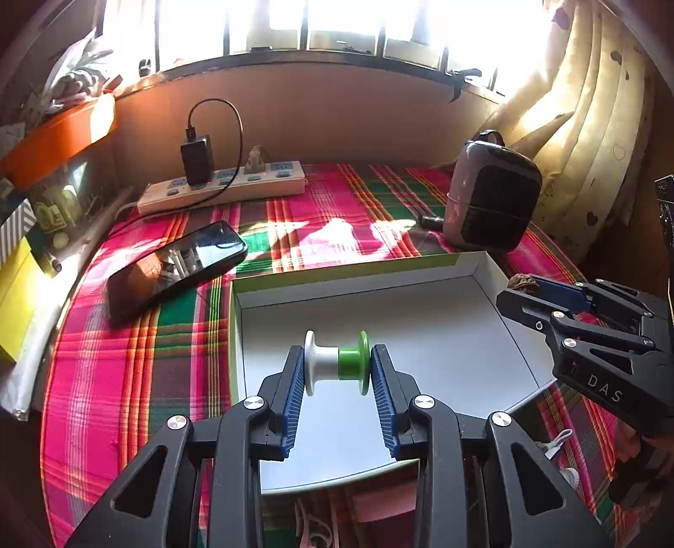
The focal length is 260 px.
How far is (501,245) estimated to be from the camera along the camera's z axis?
0.271 metres

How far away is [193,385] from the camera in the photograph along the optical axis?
0.158 m

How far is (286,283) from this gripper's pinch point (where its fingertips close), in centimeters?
8.4

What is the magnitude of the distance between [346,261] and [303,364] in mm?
158

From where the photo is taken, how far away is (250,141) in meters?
0.407

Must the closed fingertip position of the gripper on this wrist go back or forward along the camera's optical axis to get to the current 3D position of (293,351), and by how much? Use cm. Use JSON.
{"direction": "back", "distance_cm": 1.9}

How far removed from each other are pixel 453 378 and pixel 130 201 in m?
0.572

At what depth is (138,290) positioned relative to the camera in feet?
0.640

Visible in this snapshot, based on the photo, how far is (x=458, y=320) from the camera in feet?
0.702

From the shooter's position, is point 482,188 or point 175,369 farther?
point 482,188

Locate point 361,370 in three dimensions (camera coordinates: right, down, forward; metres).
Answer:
(0.011, 0.038, 0.111)

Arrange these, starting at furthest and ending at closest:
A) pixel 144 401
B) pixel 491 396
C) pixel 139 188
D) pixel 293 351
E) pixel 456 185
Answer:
pixel 139 188, pixel 456 185, pixel 491 396, pixel 144 401, pixel 293 351

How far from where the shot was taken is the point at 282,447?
2.61 inches

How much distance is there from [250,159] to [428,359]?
345 millimetres

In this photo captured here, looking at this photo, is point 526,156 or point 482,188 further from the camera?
point 526,156

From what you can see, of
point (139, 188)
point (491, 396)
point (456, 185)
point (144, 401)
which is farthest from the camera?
point (139, 188)

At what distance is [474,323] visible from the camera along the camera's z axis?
21.3 cm

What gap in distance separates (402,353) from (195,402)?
15.7cm

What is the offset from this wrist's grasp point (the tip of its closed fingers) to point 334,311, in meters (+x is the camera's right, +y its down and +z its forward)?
(-0.002, -0.014, 0.080)

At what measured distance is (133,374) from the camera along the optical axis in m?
0.152

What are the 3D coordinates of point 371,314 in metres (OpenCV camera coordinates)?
(0.028, 0.023, 0.211)

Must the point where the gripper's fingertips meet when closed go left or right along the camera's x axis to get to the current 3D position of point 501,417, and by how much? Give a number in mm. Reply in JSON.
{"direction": "right", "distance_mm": 52}

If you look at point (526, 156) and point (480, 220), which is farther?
point (526, 156)

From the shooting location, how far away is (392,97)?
0.387m

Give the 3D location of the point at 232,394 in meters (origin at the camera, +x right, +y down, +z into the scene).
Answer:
(-0.057, 0.059, 0.124)

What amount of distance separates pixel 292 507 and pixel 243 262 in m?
0.214

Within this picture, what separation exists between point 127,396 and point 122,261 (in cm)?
17.6
